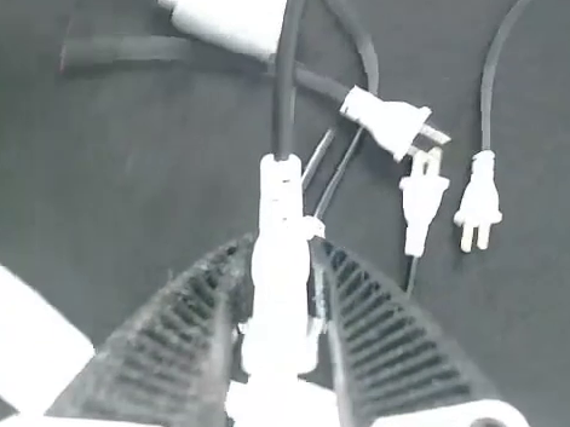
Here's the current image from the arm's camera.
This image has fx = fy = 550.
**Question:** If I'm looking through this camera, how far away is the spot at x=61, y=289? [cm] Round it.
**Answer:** 22 centimeters

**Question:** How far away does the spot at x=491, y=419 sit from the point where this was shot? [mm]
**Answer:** 79 millimeters

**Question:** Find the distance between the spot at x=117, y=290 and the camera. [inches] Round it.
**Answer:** 9 inches

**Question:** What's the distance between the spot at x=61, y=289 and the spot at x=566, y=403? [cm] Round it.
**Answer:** 26 centimeters

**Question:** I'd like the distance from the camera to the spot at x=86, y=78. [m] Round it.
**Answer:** 0.23 meters

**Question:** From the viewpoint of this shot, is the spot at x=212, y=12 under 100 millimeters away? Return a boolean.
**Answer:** false

